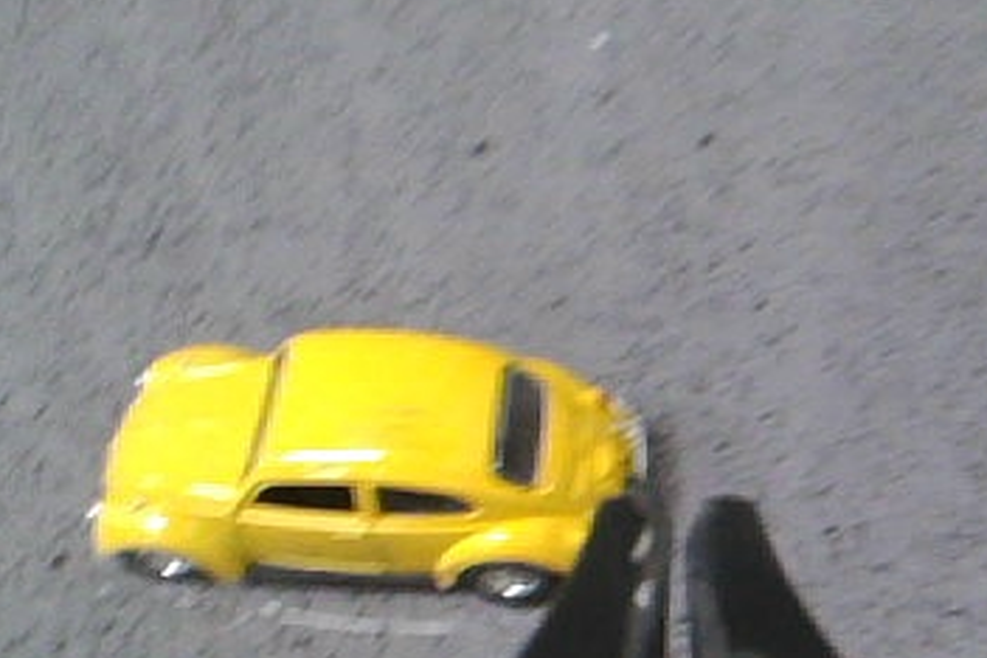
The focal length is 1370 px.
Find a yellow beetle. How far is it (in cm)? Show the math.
Position in the image: (454, 459)
Edge pixels: (113, 442), (637, 480)
Apparent span = sqrt((637 - 113)^2 + (480 - 442)^2) = 525 px
Physical span: about 10.4 cm
Depth = focal length * physical span / apparent span = 1370 * 10.4 / 525 = 27.1 cm
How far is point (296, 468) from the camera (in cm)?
25.6
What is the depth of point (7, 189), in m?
0.346
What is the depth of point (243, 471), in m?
0.263
